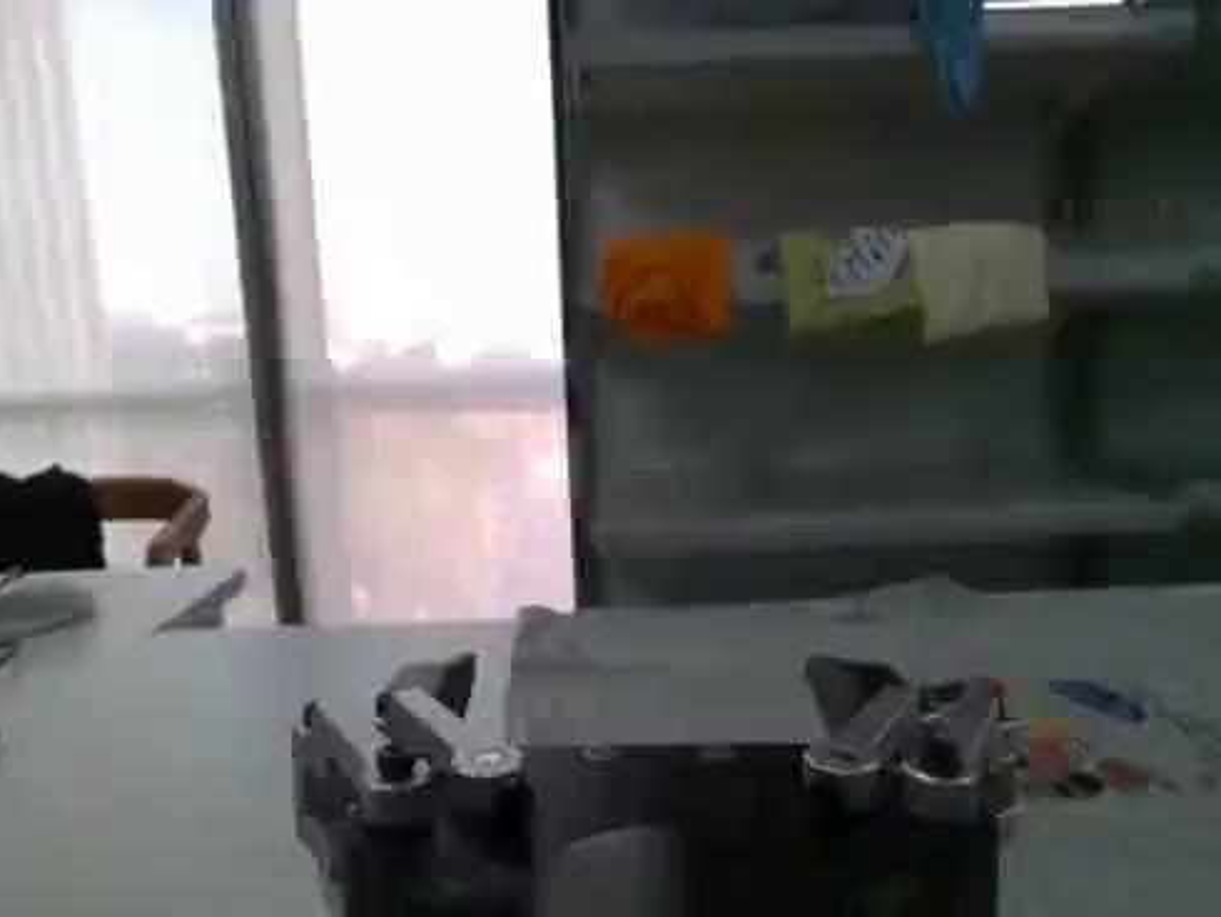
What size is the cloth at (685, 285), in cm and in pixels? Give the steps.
Actual size ≈ 17.8 cm
Opposite edges: (605, 291), (729, 283)
Size in the image = √((729 - 605)² + (291 - 283)²) = 124 px
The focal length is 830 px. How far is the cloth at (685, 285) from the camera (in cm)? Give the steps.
Distance from the camera = focal length × actual size / size in the image = 830 × 17.8 / 124 = 119.1 cm
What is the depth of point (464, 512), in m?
1.844
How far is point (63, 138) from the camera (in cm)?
179.6
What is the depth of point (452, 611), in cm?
188.0
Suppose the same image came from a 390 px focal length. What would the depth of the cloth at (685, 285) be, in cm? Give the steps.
Distance from the camera = focal length × actual size / size in the image = 390 × 17.8 / 124 = 56.0 cm
